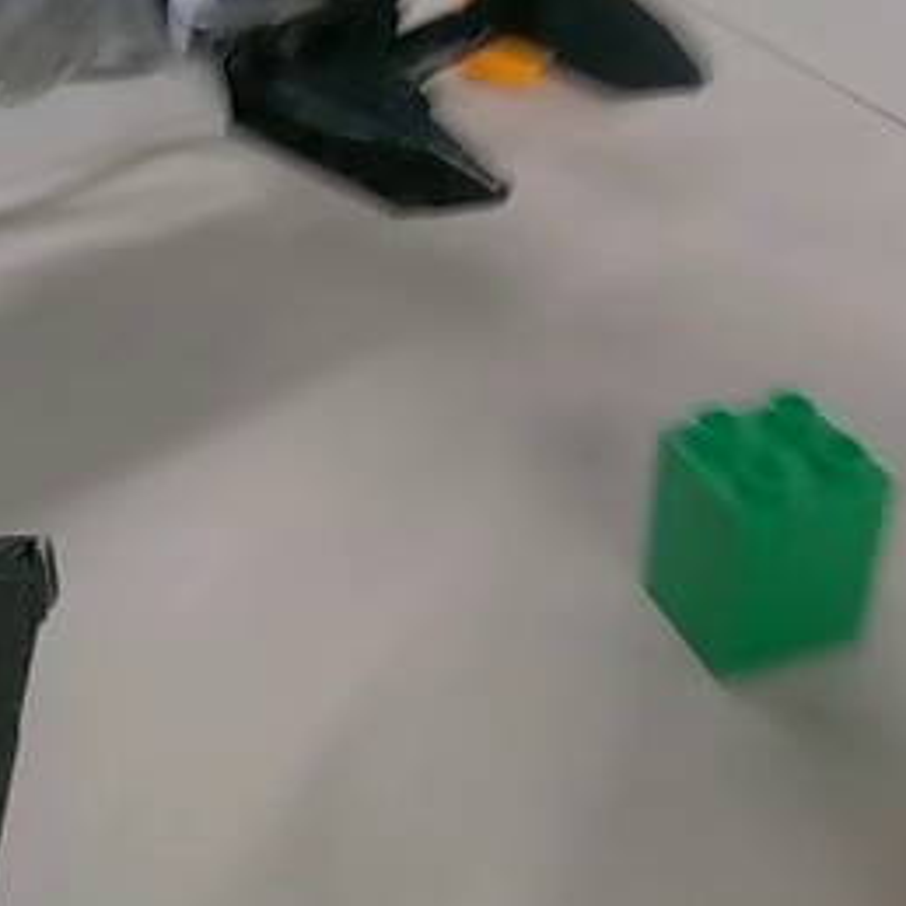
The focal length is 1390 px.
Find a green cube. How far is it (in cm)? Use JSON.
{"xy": [774, 505], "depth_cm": 23.3}
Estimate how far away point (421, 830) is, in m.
0.223
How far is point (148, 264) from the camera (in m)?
0.374
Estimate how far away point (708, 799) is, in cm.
23.2
